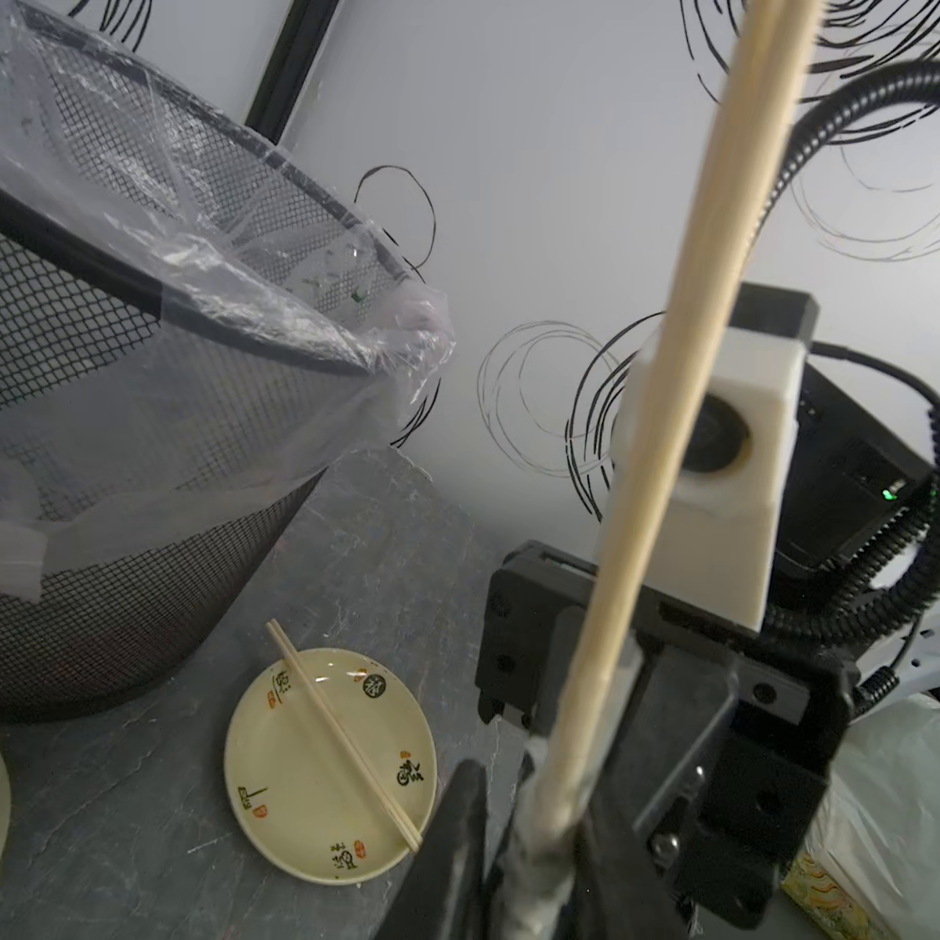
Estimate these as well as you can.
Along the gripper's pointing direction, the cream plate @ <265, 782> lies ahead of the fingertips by 15.4 centimeters.
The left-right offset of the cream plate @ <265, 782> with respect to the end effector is 16.5 centimeters left.
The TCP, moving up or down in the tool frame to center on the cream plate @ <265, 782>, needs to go 22.6 centimeters down.
